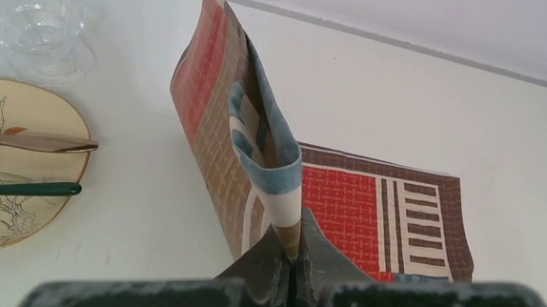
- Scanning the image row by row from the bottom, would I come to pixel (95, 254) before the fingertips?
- yes
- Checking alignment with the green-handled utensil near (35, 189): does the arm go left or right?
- left
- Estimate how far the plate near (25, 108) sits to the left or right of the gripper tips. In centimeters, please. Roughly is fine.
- 32 centimeters to the left
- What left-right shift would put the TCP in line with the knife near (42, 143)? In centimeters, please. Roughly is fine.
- 28 centimeters to the left
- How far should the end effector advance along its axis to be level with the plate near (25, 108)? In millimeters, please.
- ~249 millimeters
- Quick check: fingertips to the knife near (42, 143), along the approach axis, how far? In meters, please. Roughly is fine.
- ~0.20 meters
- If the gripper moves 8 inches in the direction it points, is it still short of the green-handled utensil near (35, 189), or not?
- no
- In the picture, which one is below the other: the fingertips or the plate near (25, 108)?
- the fingertips
